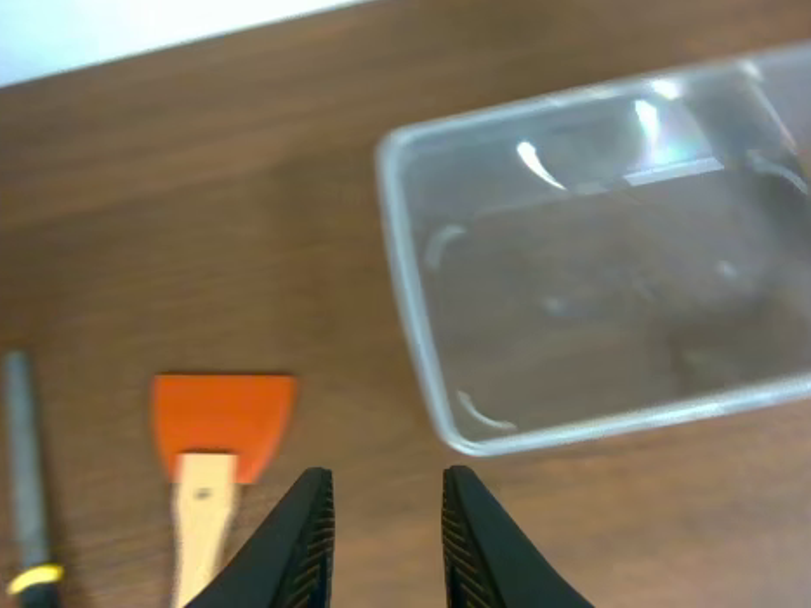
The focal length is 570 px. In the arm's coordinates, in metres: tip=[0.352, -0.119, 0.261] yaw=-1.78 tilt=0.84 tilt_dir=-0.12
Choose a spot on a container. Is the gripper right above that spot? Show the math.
Container: at (665, 228)
Going straight down, the gripper lands at: (430, 515)
Error right in the image ≈ 0.168 m
Error up in the image ≈ 0.190 m
Image right, in the arm's axes = (cos(yaw), sin(yaw)) = (cos(-1.78), sin(-1.78)) = (-0.208, -0.978)
Image up, in the arm's axes = (-sin(yaw), cos(yaw)) = (0.978, -0.208)
Move = error right × image right + error up × image up = 0.168 × (-0.208, -0.978) + 0.190 × (0.978, -0.208) = (0.151, -0.204) m
Goal = tip + move = (0.352, -0.119) + (0.151, -0.204) = (0.503, -0.323) m
Distance to move = √(0.151² + (-0.204)²) = 0.254 m
Lined up (within 0.02 m)? 0.254 ≥ 0.02, so no
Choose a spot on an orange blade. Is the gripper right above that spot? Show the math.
Orange blade: at (219, 414)
Going straight down, the gripper lands at: (430, 515)
Error right in the image ≈ -0.139 m
Error up in the image ≈ 0.062 m
Image right, in the arm's axes = (cos(yaw), sin(yaw)) = (cos(-1.78), sin(-1.78)) = (-0.208, -0.978)
Image up, in the arm's axes = (-sin(yaw), cos(yaw)) = (0.978, -0.208)
Move = error right × image right + error up × image up = -0.139 × (-0.208, -0.978) + 0.062 × (0.978, -0.208) = (0.090, 0.123) m
Goal = tip + move = (0.352, -0.119) + (0.090, 0.123) = (0.442, 0.004) m
Distance to move = √(0.090² + 0.123²) = 0.152 m
Lined up (within 0.02 m)? 0.152 ≥ 0.02, so no
